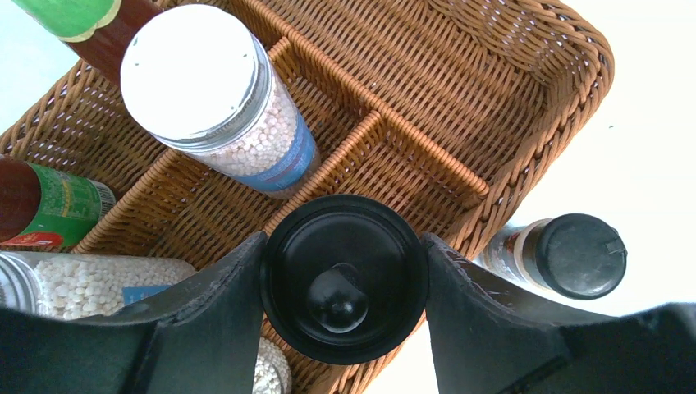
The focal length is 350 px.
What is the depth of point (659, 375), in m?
0.038
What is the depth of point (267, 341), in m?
0.253
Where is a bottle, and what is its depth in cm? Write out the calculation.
Pixel: (54, 203)
Edge pixels: (57, 171), (57, 245)
Apparent size = 245 - 171 = 74 px
Physical size ≈ 4.9 cm
Depth = focal length × physical size / apparent size = 350 × 4.9 / 74 = 23.2 cm
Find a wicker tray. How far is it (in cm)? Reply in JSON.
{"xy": [448, 90], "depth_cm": 28.0}
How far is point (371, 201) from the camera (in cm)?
13.0
